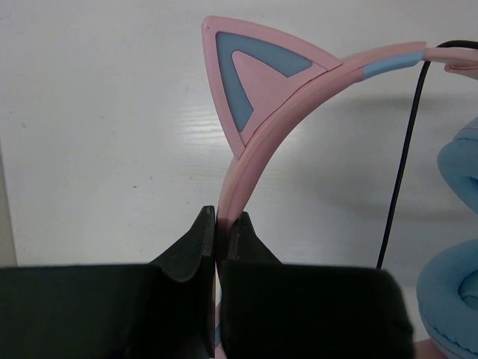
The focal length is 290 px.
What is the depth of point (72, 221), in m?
0.390
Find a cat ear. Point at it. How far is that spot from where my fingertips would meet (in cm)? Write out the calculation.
Where the fingertips would meet: pixel (227, 215), depth ≈ 14.9 cm
Cat ear: pixel (258, 63), depth ≈ 11.0 cm
Forward = object depth − fingertip depth = 11.0 − 14.9 = -3.9 cm
Right of the fingertips ≈ 1.3 cm
Down from the fingertips ≈ -6.1 cm
Straight-line distance = √(forward² + right² + down²) = √((-3.9)² + 1.3² + (-6.1)²) = 7.4 cm
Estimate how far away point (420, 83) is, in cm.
25.8
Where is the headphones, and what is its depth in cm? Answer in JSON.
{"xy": [269, 78], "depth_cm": 11.1}
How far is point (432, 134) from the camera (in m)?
0.261
